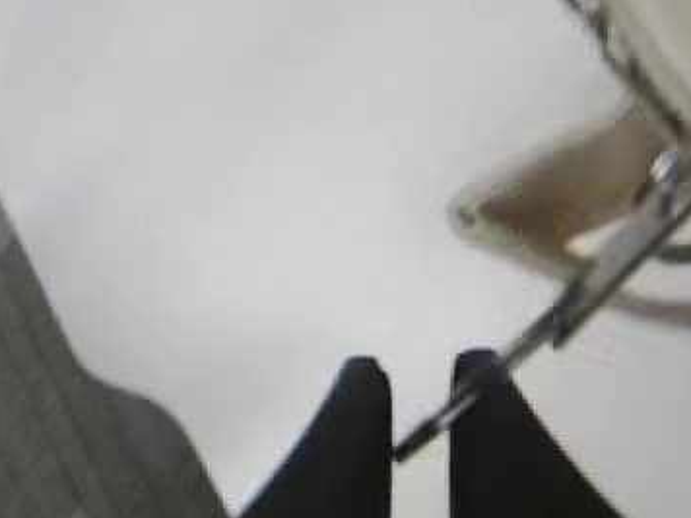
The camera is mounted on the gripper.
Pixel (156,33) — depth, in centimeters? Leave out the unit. 29.3
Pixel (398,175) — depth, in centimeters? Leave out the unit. 21.9
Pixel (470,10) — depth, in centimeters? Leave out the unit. 21.7
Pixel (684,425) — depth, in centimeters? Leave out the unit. 16.1
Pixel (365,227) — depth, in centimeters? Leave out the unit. 22.3
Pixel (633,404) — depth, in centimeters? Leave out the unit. 16.7
